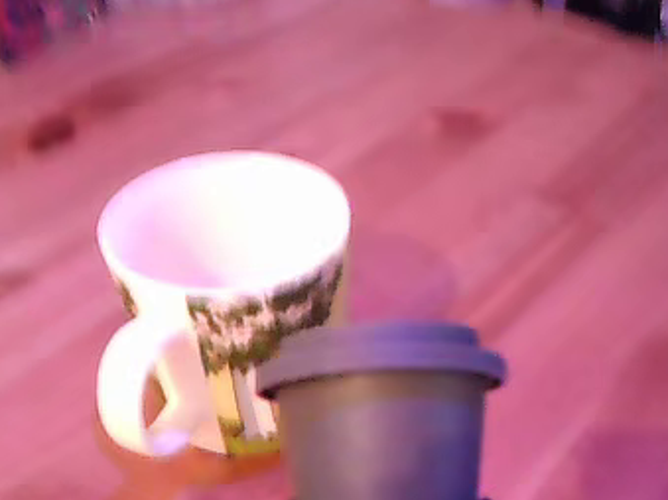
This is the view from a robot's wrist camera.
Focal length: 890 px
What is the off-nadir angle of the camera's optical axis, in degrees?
about 54°
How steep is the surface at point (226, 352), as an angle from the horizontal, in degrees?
about 87°
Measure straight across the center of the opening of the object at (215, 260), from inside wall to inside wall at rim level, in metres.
about 0.076 metres
